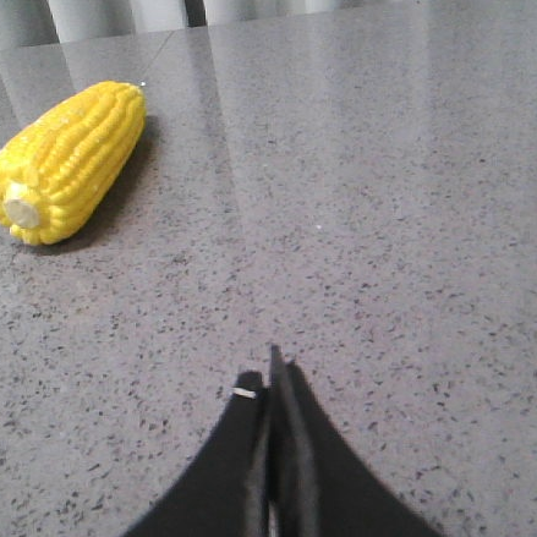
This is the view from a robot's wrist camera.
Operator: Where does the corn at (64, 162) sit, left or right, with respect to the gripper?
Robot: left
Operator: How far must I push the gripper forward so the fingertips line up with the corn at (64, 162)?
Robot: approx. 7.3 in
